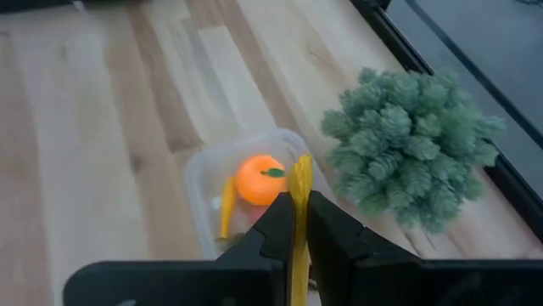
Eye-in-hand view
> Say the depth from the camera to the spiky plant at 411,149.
0.207 m
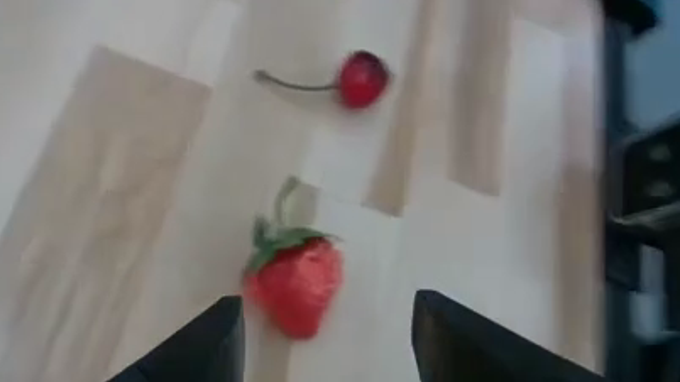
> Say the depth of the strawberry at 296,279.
0.167 m
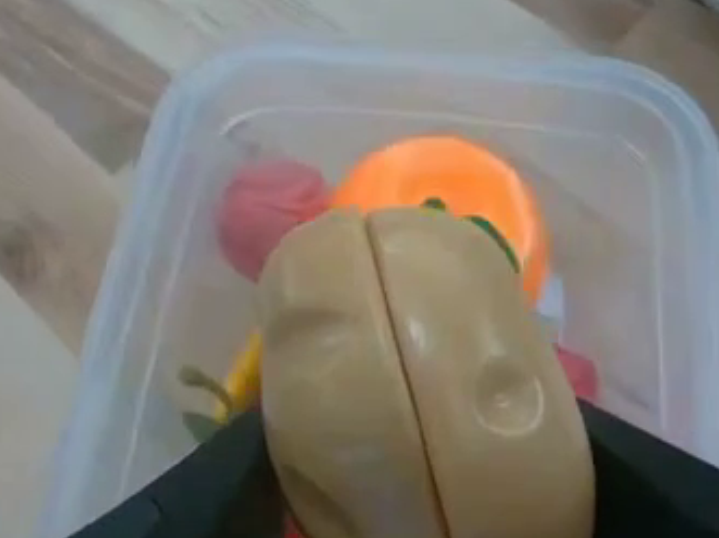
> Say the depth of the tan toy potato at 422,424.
0.071 m
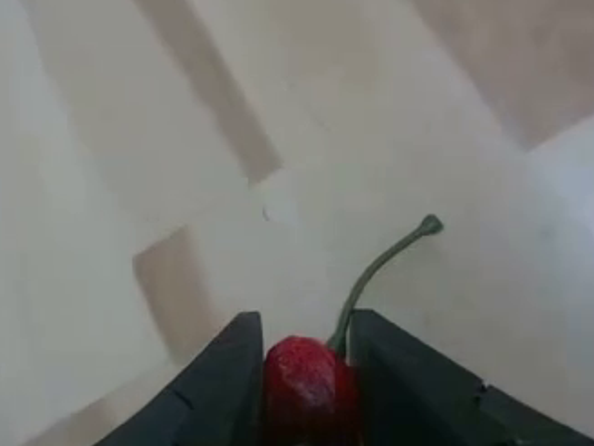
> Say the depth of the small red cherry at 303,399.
0.091 m
